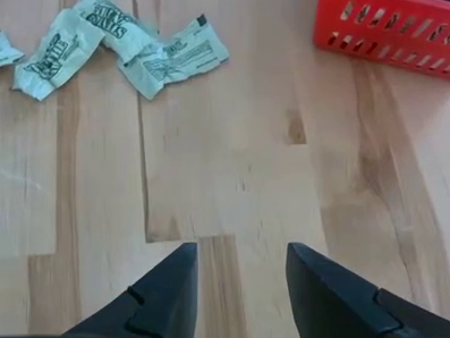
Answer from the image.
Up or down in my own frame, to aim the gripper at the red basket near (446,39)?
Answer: Up
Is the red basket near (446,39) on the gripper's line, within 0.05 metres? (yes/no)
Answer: No
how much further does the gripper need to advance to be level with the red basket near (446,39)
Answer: Roughly 0.090 metres
